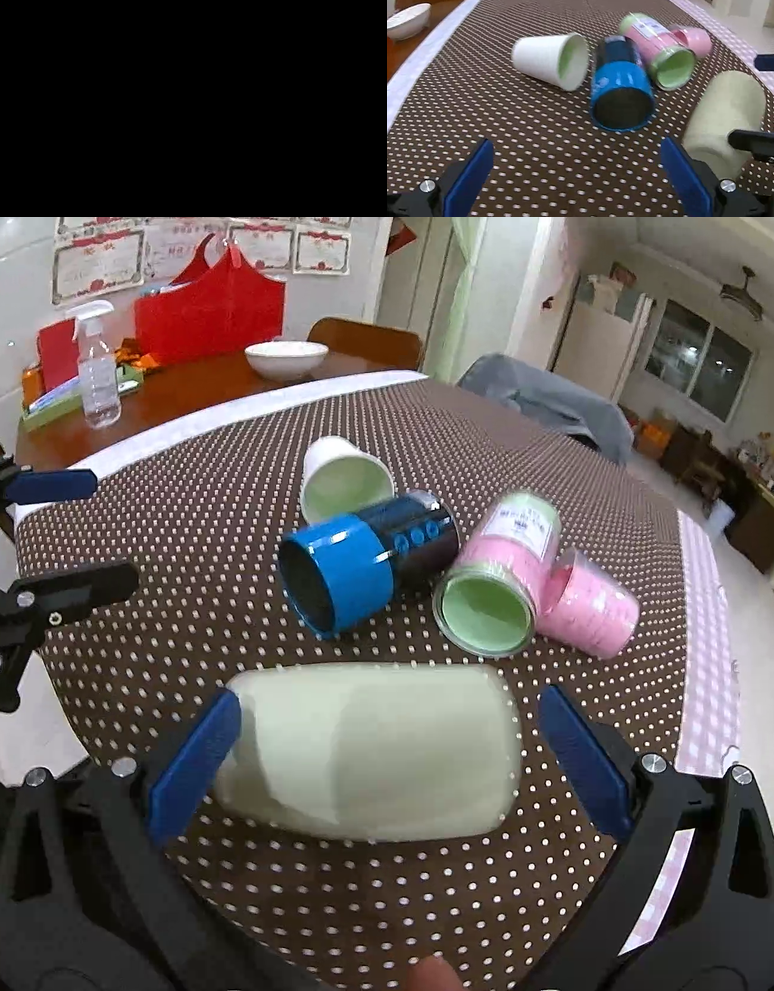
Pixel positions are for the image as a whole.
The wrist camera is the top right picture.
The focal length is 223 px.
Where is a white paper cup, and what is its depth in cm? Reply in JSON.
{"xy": [551, 61], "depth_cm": 25.2}
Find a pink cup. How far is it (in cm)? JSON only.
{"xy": [691, 40], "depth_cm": 29.8}
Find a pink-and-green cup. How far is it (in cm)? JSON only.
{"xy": [659, 54], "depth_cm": 26.4}
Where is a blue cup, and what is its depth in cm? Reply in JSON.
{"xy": [619, 88], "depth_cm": 20.3}
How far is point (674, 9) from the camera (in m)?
0.54
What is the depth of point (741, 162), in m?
0.13
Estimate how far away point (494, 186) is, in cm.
17.9
